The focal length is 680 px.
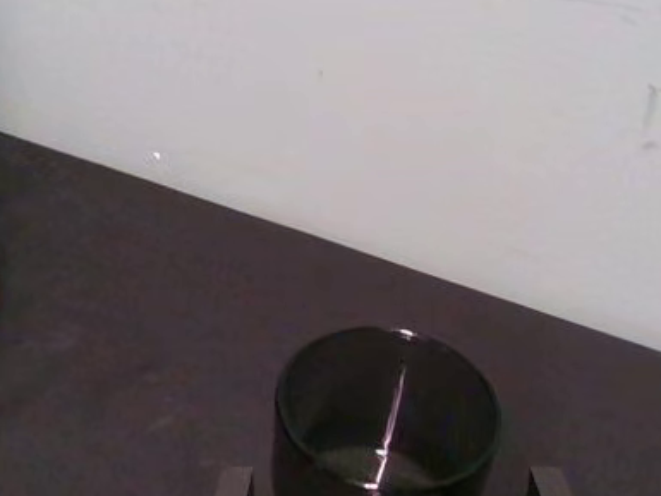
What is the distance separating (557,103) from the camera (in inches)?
12.10

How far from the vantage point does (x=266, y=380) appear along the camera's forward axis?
289mm

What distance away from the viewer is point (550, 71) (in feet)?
0.990

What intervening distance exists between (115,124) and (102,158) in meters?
0.030

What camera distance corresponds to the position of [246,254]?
0.372 meters

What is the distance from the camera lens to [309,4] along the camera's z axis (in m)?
0.337

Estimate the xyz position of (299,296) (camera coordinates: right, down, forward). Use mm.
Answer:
(-15, 25, 344)

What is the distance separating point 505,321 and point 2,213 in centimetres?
27.9

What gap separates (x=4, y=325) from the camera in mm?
303

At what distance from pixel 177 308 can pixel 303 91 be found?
0.425 ft

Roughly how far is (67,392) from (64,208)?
0.501 feet

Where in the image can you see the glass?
[387, 462]

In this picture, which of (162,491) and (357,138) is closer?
(162,491)

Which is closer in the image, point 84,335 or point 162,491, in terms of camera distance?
point 162,491

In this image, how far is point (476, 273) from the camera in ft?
1.199

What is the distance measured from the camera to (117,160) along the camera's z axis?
439 millimetres

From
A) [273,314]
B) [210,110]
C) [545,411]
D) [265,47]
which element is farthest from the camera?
[210,110]

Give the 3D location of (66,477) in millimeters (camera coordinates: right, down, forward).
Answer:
(-93, 81, 237)
